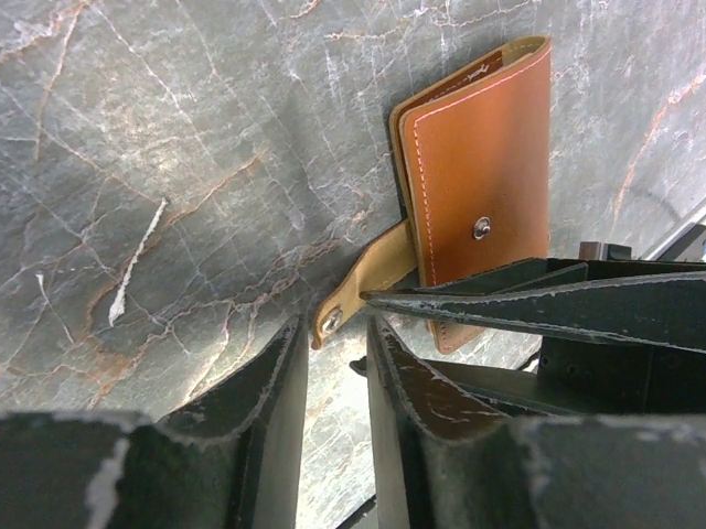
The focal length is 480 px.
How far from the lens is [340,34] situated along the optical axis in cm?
13.3

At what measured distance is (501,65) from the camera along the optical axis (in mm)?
174

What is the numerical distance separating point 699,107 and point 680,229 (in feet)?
0.357

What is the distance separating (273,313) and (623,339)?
0.100m

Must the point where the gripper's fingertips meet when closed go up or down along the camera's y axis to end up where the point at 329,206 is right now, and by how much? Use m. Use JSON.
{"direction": "up", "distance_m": 0.037}

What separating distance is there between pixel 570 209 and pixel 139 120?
0.738ft

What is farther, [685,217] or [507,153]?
[685,217]

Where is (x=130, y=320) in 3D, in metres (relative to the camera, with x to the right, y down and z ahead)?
(-0.057, 0.014, 0.121)

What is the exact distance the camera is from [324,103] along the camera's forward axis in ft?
0.448

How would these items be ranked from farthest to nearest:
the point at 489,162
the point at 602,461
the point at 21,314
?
1. the point at 489,162
2. the point at 21,314
3. the point at 602,461

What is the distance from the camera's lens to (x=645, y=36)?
24.9 cm

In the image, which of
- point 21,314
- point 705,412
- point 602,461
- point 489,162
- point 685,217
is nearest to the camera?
point 602,461

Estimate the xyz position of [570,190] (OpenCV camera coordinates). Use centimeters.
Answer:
(11.4, -3.9, 25.2)

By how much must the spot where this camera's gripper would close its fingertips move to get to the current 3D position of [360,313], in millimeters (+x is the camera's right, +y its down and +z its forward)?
(8, -1, 28)

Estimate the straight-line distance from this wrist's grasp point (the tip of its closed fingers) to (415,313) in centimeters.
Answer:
2.6

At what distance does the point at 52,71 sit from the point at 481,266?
151 millimetres

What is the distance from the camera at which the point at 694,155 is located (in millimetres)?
362

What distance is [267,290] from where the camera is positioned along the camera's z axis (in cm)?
14.6

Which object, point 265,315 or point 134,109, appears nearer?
point 134,109

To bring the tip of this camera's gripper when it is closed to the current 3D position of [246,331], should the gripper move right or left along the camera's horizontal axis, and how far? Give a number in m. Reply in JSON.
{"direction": "left", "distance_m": 0.027}

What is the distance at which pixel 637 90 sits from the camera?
0.264m

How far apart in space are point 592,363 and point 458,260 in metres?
0.059

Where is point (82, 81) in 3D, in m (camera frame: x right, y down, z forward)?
(-0.056, -0.038, 0.097)

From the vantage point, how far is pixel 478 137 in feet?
0.522

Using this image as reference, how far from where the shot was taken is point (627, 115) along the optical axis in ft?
0.871

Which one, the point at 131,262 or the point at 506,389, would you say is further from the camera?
the point at 506,389

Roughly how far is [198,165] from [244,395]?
0.062 m
